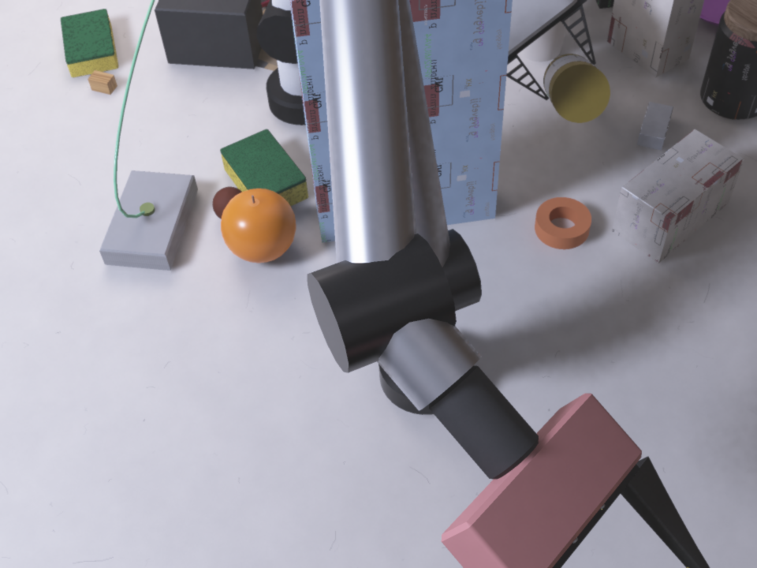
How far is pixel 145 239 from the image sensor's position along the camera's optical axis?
1.113 m

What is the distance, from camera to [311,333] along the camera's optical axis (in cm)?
106.3

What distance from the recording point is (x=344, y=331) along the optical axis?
2.068 feet

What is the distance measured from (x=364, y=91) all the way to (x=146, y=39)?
79.2 centimetres

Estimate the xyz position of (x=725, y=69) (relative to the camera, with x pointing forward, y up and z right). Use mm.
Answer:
(1181, 250, 403)

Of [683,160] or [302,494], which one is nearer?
[302,494]

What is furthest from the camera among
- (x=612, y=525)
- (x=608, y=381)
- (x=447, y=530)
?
(x=608, y=381)

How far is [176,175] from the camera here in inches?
46.10

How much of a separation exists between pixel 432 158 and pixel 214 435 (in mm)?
365

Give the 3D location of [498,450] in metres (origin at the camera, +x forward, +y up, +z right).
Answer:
(0.641, -0.105, 0.076)

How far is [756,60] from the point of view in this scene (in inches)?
45.37

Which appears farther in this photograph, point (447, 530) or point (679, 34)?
point (679, 34)

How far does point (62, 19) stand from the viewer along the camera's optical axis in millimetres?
1356

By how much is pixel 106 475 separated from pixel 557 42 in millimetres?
760

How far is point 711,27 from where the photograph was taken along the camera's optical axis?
4.395ft

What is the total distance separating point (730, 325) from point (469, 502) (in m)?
0.340

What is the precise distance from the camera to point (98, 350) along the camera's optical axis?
106.0 cm
